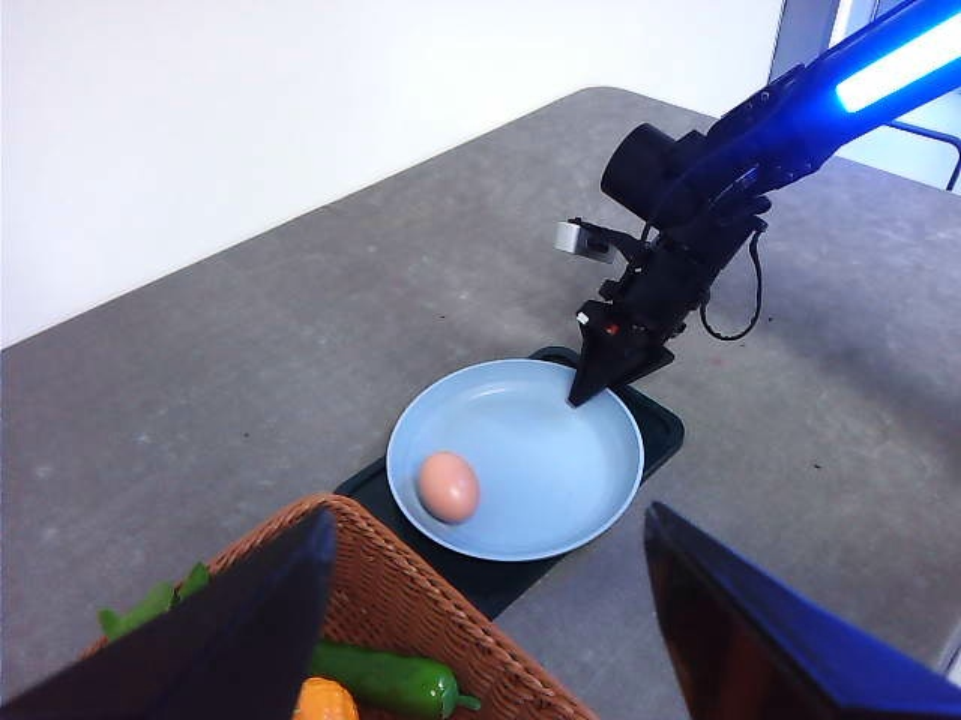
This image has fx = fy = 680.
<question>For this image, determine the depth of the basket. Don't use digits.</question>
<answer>forty-four centimetres</answer>
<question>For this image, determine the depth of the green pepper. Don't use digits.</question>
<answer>forty centimetres</answer>
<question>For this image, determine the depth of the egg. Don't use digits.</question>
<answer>fifty centimetres</answer>
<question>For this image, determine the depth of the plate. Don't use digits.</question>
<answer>fifty-seven centimetres</answer>
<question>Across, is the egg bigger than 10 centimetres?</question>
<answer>no</answer>
